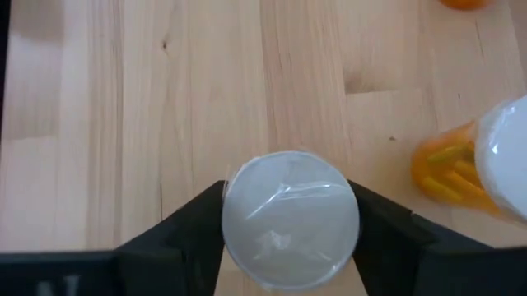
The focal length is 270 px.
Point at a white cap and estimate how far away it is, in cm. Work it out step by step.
Location: (290, 219)
Opposite edges: (222, 221), (358, 221)
Size in pixels = 358 − 222 = 136 px
Physical size ≈ 4.3 cm
Depth = focal length × physical size ÷ size in pixels = 270 × 4.3 ÷ 136 = 8.5 cm
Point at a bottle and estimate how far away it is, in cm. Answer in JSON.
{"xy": [487, 155], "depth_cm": 8.4}
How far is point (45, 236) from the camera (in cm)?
16.9
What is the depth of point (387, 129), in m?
0.150
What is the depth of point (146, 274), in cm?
4.2
